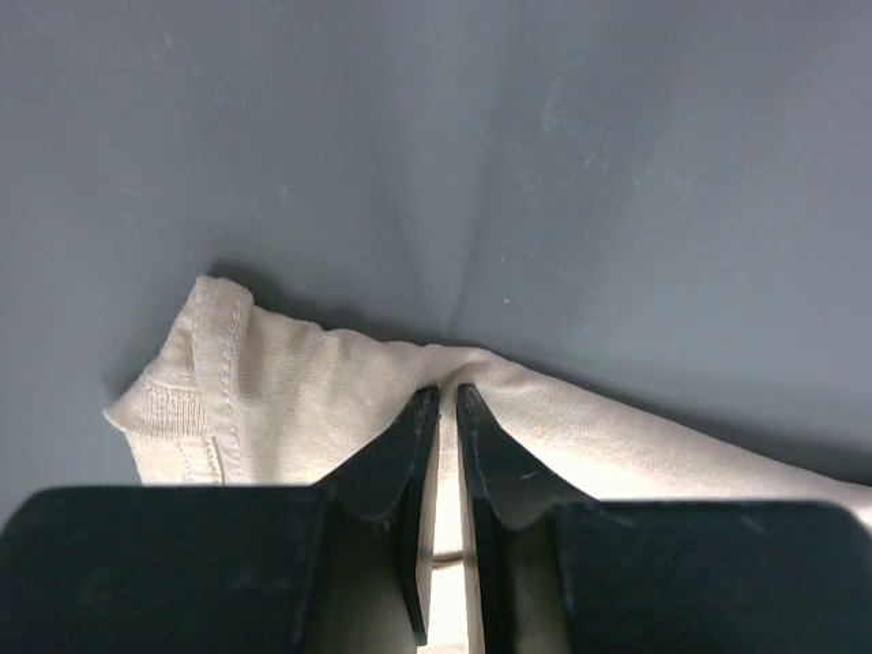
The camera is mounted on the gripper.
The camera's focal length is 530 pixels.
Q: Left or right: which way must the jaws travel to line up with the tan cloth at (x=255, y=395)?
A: Left
